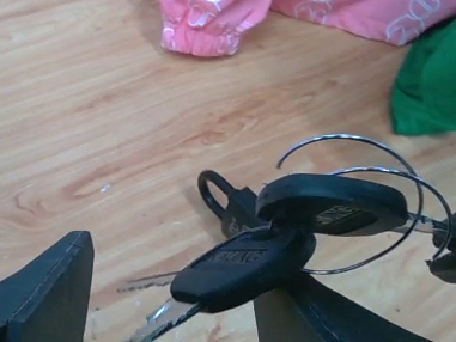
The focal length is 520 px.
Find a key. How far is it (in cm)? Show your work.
Location: (324, 205)
Edge pixels: (258, 196), (409, 215)
Apparent size = sqrt((409 - 258)^2 + (215 - 196)^2) = 152 px
Actual size ≈ 2.9 cm
Depth = focal length * actual size / apparent size = 520 * 2.9 / 152 = 9.9 cm
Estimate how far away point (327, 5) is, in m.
0.550
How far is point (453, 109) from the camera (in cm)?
40.5
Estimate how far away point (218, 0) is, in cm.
45.5
